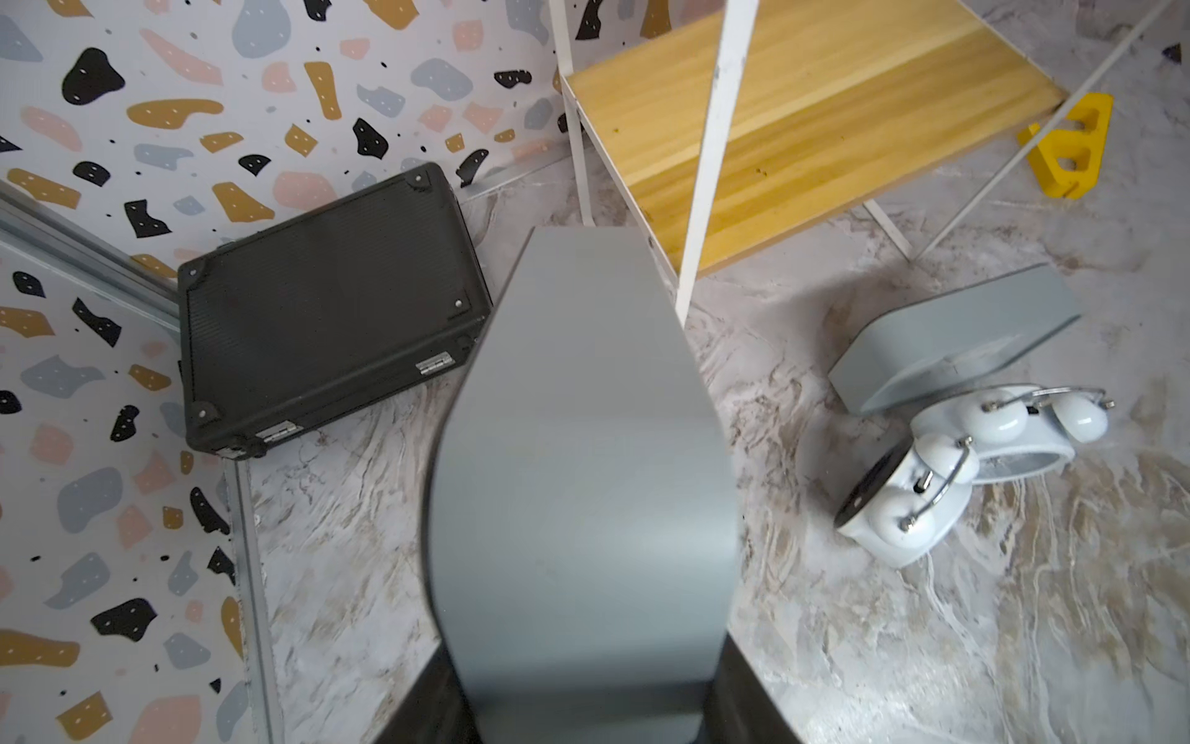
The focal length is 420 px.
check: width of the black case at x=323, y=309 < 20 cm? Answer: no
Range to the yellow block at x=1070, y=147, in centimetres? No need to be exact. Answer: ~44 cm
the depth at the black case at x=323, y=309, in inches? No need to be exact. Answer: ~16 in
